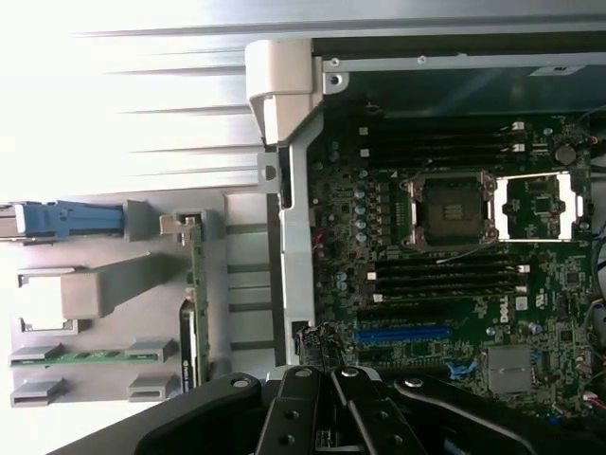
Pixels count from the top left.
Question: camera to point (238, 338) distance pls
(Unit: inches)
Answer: The depth of point (238, 338) is 15.0 in.

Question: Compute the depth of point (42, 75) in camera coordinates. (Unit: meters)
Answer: The z-distance from the camera to point (42, 75) is 0.366 m.

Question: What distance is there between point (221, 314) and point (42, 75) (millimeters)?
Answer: Taking depth into account, point (221, 314) and point (42, 75) are 297 mm apart.

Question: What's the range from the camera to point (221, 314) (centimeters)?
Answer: Seen from the camera, point (221, 314) lies at a depth of 37.6 cm.

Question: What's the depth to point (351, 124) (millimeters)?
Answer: The depth of point (351, 124) is 348 mm.

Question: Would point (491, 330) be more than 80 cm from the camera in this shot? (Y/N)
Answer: N

